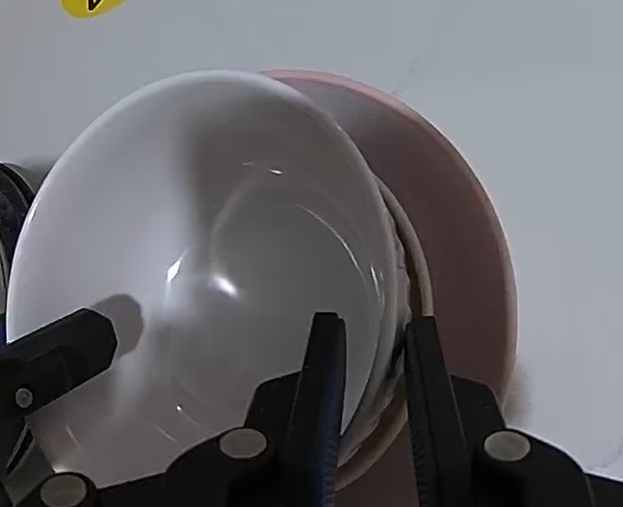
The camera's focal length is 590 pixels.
Of the spot at pixel (242, 294) and the spot at pixel (550, 3), the one with the larger depth is the spot at pixel (550, 3).
The spot at pixel (615, 131) lies at roughly 20.9 centimeters from the camera.
The spot at pixel (148, 91) sits 14.9 centimeters from the camera.
The spot at pixel (130, 39) has a depth from the camera of 32.1 centimeters.
